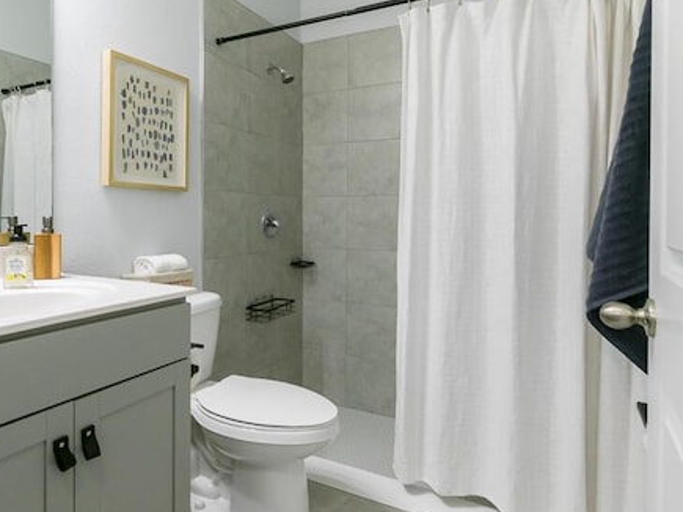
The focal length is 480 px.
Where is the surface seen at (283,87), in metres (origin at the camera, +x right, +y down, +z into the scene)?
(-0.31, -0.88, 2.53)

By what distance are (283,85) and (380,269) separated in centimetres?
108

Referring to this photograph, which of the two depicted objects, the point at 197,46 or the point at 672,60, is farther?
the point at 197,46

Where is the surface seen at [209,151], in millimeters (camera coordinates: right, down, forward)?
(-561, -440, 2001)

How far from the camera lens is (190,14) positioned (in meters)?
1.92

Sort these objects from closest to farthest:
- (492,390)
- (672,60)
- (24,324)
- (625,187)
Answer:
1. (672,60)
2. (24,324)
3. (625,187)
4. (492,390)

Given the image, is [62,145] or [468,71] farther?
[468,71]

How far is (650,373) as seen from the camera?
0.79 metres

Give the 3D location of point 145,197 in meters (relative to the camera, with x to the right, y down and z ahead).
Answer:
(-0.73, -0.22, 1.71)

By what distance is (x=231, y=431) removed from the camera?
4.63 feet

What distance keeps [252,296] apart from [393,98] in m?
1.22

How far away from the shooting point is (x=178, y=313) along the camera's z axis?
3.74 ft

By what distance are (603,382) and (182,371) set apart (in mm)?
1278

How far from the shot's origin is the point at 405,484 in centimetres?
184

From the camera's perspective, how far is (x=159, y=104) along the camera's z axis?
174 cm

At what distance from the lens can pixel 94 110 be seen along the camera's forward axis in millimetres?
1516

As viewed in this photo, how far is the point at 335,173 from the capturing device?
2.66 meters

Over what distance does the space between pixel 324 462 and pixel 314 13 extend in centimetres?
231

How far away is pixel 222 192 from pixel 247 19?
0.84 m

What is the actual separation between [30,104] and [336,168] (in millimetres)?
1578

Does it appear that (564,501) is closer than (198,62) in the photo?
Yes

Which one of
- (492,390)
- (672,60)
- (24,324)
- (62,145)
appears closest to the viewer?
(672,60)

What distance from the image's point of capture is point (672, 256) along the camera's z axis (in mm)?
657
